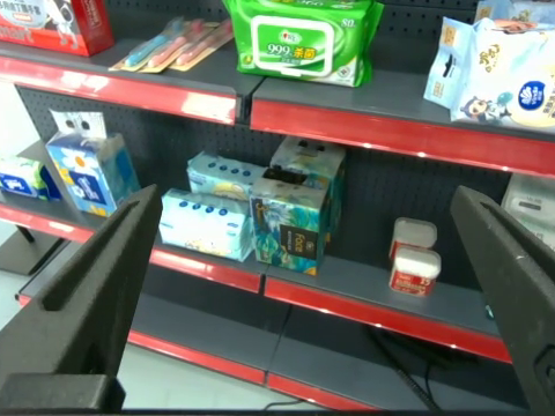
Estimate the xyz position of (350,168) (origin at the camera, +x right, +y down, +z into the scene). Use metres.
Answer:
(0.167, -0.089, 0.853)

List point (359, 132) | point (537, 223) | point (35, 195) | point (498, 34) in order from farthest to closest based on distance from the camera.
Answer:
point (35, 195) → point (537, 223) → point (359, 132) → point (498, 34)

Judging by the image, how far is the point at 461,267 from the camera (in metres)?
0.792

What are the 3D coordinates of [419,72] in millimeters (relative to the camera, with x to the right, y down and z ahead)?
(214, -204, 570)

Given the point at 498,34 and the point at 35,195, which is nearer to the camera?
the point at 498,34

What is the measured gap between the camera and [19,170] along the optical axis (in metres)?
0.877

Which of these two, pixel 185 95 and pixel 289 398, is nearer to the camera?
pixel 185 95

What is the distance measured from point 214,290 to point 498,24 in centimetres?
94.6

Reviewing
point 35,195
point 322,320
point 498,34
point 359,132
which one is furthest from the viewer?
point 322,320

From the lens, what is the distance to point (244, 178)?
834 mm

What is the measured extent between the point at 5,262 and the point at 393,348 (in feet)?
4.238

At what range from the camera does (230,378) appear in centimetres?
103.8

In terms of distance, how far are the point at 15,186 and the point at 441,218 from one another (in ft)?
3.277

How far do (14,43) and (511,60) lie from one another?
756 millimetres

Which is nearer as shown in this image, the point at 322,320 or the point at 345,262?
the point at 345,262

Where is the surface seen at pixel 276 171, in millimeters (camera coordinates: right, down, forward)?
(1, -68, 720)

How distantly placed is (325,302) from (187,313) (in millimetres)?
496

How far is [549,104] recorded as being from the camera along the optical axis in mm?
410

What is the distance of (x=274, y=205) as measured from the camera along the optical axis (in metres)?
0.670

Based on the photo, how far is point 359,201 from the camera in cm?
89.4

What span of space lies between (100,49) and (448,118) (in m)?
0.548

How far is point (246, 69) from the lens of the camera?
56.3 cm

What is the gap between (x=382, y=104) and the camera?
0.490 m
